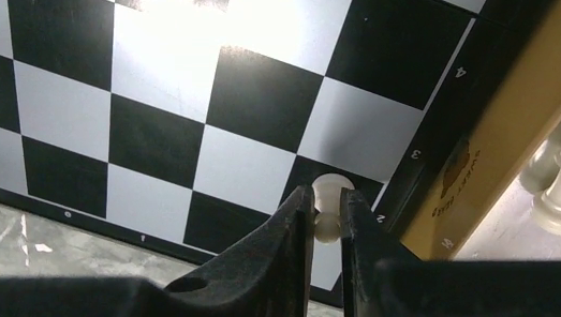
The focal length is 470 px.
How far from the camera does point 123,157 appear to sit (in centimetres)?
17.6

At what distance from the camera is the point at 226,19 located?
13.3cm

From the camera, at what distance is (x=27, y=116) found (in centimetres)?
17.3

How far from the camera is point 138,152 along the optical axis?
0.173 meters

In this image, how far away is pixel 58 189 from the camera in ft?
0.637

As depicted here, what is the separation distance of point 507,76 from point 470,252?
9.0 cm

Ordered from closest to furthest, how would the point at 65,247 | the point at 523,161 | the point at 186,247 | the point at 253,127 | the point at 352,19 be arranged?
the point at 523,161
the point at 352,19
the point at 253,127
the point at 186,247
the point at 65,247

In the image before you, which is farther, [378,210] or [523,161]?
[378,210]

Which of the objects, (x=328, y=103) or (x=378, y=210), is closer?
(x=328, y=103)

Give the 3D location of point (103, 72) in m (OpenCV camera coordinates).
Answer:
(-0.055, -0.027, 0.154)

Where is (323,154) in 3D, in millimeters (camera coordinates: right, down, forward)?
(15, -1, 155)

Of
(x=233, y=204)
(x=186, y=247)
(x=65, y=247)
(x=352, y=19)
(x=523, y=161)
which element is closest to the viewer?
(x=523, y=161)

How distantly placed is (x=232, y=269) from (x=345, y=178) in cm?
7.9

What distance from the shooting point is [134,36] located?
14.4 centimetres

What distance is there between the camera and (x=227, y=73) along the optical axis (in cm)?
14.4

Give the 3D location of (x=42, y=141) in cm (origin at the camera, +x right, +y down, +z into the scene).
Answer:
(-8.4, -0.6, 17.9)

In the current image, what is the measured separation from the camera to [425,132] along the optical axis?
0.141m

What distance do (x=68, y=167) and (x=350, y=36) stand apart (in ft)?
0.391

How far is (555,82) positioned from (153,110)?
4.74 inches

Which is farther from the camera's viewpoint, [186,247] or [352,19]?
[186,247]

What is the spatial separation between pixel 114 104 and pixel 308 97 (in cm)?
6.6

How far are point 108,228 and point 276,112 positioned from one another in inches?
3.83

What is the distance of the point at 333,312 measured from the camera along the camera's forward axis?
0.236m
